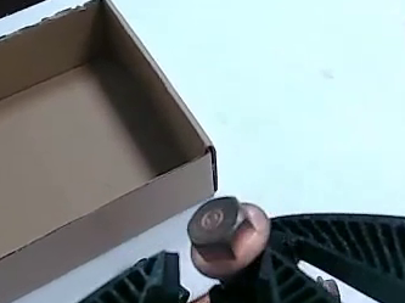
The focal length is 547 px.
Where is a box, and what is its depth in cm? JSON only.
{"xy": [85, 220], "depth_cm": 30.1}
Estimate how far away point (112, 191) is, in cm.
35.6
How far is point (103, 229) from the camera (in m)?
0.317
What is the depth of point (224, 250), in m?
0.128
